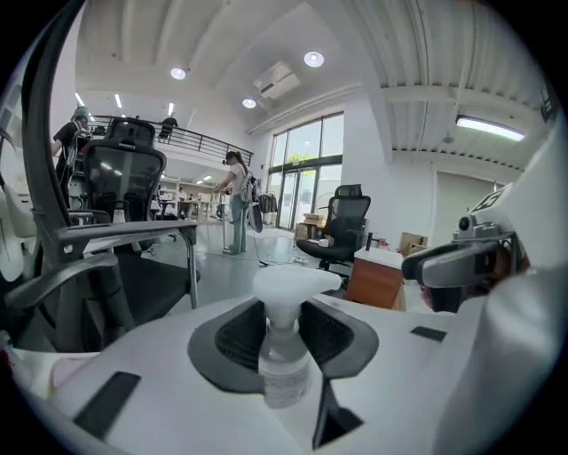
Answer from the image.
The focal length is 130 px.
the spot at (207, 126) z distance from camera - 443.6 cm
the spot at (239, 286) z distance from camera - 116.7 cm
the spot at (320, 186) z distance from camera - 416.6 cm
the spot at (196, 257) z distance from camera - 162.1 cm
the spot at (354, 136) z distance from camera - 302.8 cm
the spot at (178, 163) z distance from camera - 430.0 cm
